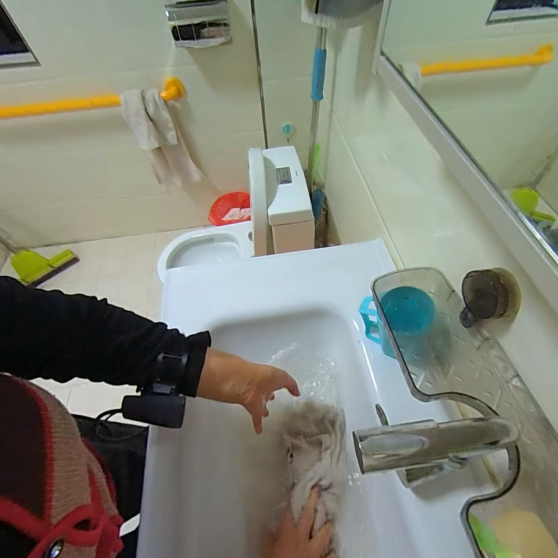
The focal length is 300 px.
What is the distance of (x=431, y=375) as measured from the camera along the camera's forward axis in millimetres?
368

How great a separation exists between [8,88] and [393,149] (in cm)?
154.1

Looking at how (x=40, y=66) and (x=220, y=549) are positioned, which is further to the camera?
(x=40, y=66)

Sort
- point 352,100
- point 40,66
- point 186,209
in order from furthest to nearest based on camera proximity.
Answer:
1. point 186,209
2. point 40,66
3. point 352,100

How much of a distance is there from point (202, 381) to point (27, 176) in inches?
70.98

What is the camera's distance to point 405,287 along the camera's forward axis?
18.03 inches

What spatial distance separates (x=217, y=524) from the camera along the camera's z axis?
18.31 inches

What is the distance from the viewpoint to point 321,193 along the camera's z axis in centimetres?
123.7

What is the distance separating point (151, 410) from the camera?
14.37 inches

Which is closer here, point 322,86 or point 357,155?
point 322,86

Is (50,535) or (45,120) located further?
(45,120)

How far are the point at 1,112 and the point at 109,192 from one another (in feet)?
1.714

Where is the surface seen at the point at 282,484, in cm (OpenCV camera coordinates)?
(0.6, 34.3, 50.9)

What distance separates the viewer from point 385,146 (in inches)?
38.60

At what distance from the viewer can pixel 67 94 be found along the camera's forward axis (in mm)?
1234

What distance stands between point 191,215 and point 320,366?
4.986 ft

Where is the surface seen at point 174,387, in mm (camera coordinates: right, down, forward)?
(-129, 134, 377)

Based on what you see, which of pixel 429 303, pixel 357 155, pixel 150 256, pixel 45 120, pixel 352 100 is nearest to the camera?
pixel 429 303

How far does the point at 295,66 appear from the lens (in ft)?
3.460

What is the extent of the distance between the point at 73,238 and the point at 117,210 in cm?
38.9

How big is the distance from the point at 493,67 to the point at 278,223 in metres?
1.683

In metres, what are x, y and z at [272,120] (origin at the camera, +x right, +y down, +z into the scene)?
(-0.026, -0.677, 1.254)

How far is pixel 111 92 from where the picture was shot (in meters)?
1.178
